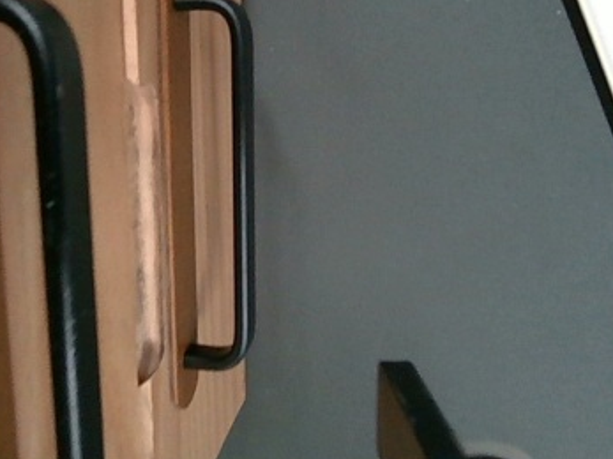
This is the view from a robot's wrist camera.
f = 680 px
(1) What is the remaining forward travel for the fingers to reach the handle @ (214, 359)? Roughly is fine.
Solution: About 15 cm.
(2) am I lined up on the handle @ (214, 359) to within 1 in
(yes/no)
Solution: No.
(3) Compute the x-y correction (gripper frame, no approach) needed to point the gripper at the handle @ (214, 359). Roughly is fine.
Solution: Right: 1 cm, down: 6 cm.
